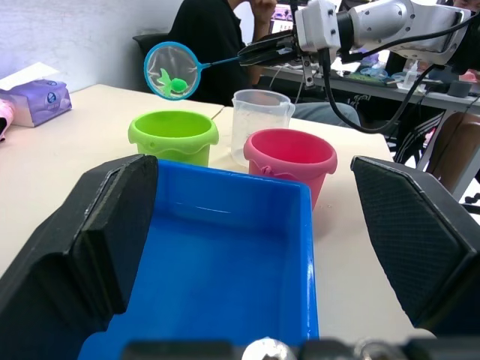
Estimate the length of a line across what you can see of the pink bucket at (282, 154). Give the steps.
Physical size ≈ 10.0 cm
Endpoints: (249, 137), (324, 176)
Size in pixels = √((324 − 249)² + (176 − 137)²) = 85 px
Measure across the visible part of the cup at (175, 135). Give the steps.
Physical size ≈ 10.8 cm
Endpoints: (129, 127), (216, 142)
Size in pixels = √((216 − 129)² + (142 − 127)²) = 88 px
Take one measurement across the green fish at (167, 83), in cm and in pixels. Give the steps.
Physical size ≈ 3.5 cm
Endpoints: (158, 79), (182, 92)
Size in pixels = √((182 − 158)² + (92 − 79)²) = 27 px
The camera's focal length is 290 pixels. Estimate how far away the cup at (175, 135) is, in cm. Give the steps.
Depth = focal length × physical size / size in pixels = 290 × 10.8 / 88 = 35.6 cm
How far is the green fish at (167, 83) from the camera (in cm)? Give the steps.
Depth = focal length × physical size / size in pixels = 290 × 3.5 / 27 = 37.6 cm
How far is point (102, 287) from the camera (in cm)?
6.4
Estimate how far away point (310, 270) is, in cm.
20.0
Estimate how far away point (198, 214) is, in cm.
32.6
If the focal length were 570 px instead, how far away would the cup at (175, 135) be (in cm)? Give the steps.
Depth = focal length × physical size / size in pixels = 570 × 10.8 / 88 = 70.0 cm
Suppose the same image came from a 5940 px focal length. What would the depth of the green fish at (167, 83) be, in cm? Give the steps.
Depth = focal length × physical size / size in pixels = 5940 × 3.5 / 27 = 770.0 cm
